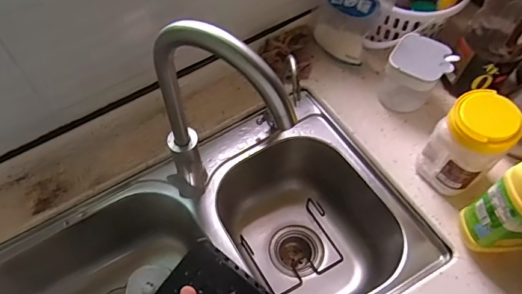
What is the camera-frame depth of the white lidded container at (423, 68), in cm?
69.3
